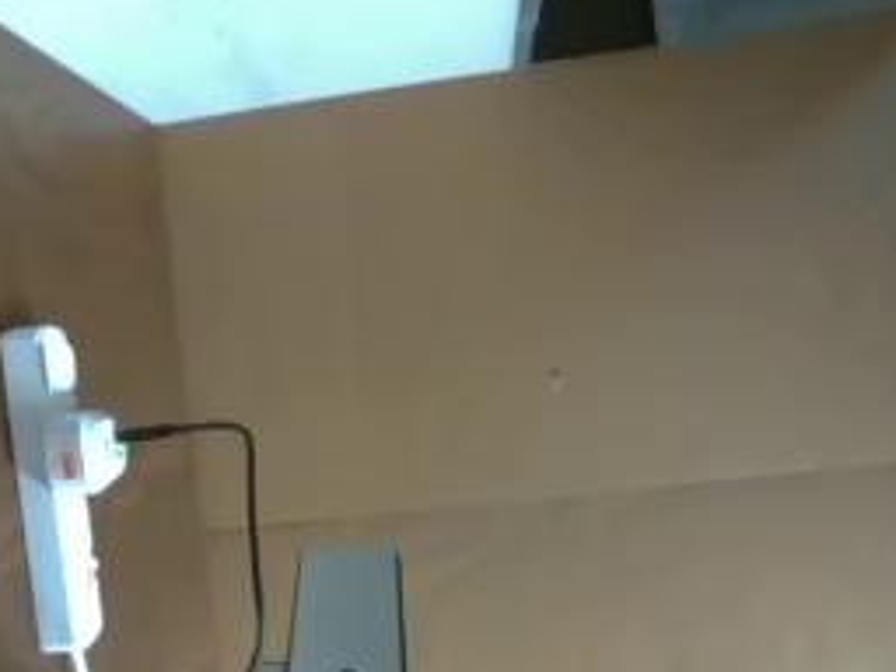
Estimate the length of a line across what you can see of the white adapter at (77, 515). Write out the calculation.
Physical size ≈ 20.2 cm
Edge pixels: (51, 328), (94, 637)
Apparent size = √((94 - 51)² + (637 - 328)²) = 312 px
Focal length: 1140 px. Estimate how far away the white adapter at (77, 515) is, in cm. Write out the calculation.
Depth = focal length · physical size / apparent size = 1140 · 20.2 / 312 = 73.8 cm
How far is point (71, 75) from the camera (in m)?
0.907
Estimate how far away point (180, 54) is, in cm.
88.9
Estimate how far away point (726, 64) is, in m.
1.037
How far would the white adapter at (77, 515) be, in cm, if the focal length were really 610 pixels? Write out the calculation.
Depth = focal length · physical size / apparent size = 610 · 20.2 / 312 = 39.5 cm
